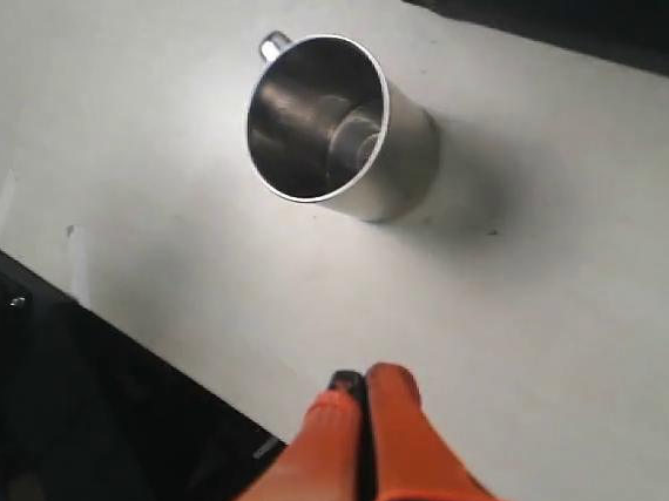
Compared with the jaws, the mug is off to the left.
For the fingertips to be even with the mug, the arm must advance 10.8 inches.
